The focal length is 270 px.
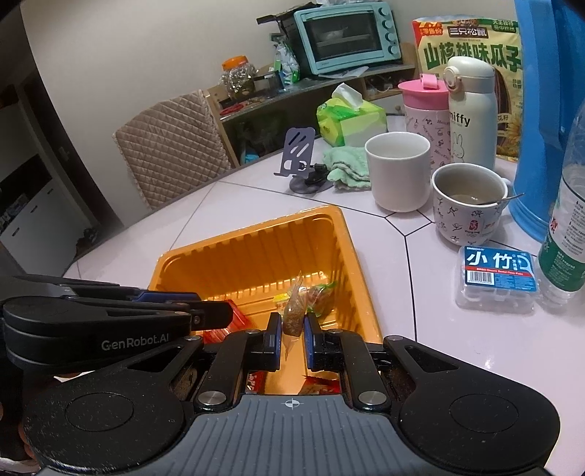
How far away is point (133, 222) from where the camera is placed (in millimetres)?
581

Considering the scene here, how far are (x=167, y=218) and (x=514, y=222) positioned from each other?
611 millimetres

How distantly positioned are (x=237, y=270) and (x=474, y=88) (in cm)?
35.2

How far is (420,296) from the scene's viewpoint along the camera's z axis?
9.72 inches

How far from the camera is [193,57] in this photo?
0.970 m

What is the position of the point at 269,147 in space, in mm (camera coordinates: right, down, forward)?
(-116, -523, 1287)

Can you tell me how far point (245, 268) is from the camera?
0.303 metres

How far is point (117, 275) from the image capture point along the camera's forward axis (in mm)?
436

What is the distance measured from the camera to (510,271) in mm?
192

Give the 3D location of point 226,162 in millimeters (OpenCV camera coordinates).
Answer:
(-284, -387, 1102)

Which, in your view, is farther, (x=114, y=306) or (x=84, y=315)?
(x=114, y=306)

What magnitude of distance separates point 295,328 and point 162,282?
0.661 feet

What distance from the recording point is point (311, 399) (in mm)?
57

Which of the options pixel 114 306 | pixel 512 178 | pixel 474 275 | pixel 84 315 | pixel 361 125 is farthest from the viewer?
pixel 361 125

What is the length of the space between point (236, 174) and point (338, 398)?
573 mm

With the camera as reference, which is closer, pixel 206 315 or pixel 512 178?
pixel 206 315

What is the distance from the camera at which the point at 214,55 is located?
0.991 m
